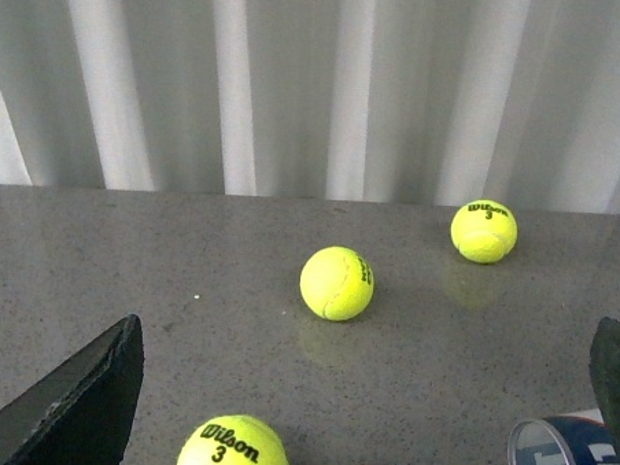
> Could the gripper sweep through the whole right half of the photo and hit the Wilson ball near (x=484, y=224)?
yes
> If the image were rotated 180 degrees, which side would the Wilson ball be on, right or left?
left
